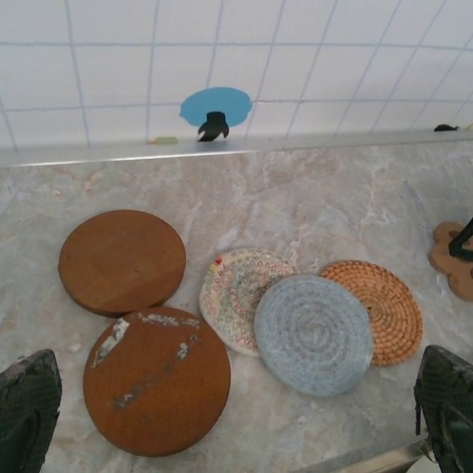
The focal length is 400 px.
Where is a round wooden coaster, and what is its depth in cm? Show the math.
Location: (121, 266)
Endpoints: (61, 280), (182, 243)
Apparent span = √((182 − 61)² + (280 − 243)²) = 127 px
Actual span ≈ 10.9 cm
Distance from the camera = focal length × actual span ÷ apparent span = 400 × 10.9 ÷ 127 = 34.3 cm
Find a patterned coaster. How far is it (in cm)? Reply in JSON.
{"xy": [241, 274], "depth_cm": 36.6}
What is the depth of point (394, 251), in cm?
42.4
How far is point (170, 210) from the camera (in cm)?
40.8
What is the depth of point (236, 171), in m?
0.46
